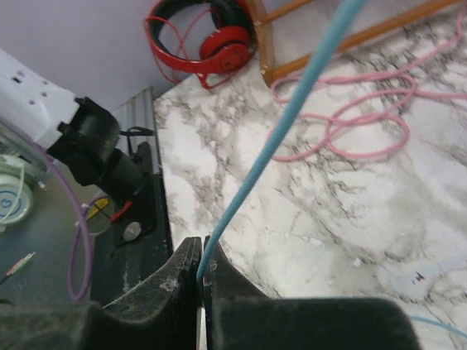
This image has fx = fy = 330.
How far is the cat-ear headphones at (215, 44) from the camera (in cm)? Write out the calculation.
True span ≈ 16.5 cm
Opposite edges: (151, 44), (250, 44)
Span in pixels = 250 - 151 = 99 px
Depth = focal length * true span / span in pixels = 330 * 16.5 / 99 = 55.0 cm
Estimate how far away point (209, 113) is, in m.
0.521
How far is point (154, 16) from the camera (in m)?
0.550
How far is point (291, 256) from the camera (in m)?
0.310
